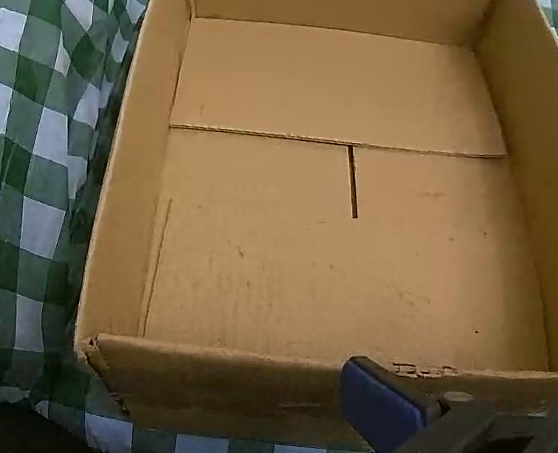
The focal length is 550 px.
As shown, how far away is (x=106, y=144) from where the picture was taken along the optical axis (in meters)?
0.391

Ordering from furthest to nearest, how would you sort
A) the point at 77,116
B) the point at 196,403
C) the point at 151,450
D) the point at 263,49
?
1. the point at 263,49
2. the point at 77,116
3. the point at 151,450
4. the point at 196,403

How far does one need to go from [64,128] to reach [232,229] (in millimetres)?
123

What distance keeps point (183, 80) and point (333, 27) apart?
0.471 ft

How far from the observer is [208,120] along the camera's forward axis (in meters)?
0.388

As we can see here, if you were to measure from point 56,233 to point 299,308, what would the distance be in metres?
0.152

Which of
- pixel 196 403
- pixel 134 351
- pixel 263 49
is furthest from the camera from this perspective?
pixel 263 49

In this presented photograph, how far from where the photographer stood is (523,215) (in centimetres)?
37.2

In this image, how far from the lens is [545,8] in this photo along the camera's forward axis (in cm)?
53.6

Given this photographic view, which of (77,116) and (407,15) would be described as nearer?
(77,116)

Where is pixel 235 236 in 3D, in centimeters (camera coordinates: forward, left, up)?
(34.4, 2.8, -0.6)

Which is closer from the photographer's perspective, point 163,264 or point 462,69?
point 163,264

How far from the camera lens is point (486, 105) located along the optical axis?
16.59 inches

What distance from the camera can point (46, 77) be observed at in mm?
300

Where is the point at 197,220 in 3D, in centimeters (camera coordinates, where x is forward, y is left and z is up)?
(34.6, 5.2, 0.4)

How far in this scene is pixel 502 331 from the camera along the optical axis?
32.5 cm

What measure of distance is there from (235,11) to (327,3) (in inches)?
3.09

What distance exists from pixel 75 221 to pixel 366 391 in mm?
268

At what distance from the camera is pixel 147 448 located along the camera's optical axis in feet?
1.022

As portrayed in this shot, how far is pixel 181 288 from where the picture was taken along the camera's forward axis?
31.9cm

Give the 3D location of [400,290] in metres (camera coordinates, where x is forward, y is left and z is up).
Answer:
(0.336, -0.077, -0.039)

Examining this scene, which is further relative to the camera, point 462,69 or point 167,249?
point 462,69

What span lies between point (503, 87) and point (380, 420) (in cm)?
36.7
